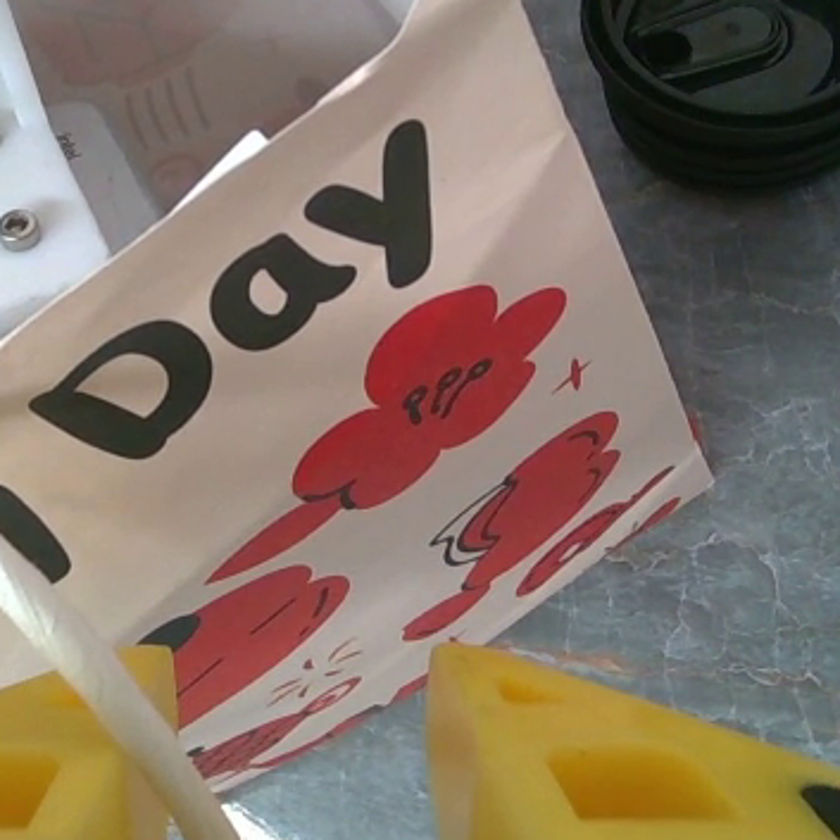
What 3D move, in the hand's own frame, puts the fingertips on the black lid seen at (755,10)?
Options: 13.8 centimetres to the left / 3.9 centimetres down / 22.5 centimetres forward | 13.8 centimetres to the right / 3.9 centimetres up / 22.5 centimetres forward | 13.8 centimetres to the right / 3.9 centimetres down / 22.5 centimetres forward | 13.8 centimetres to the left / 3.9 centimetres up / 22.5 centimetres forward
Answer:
13.8 centimetres to the right / 3.9 centimetres up / 22.5 centimetres forward
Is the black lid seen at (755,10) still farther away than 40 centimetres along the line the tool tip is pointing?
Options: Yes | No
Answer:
No
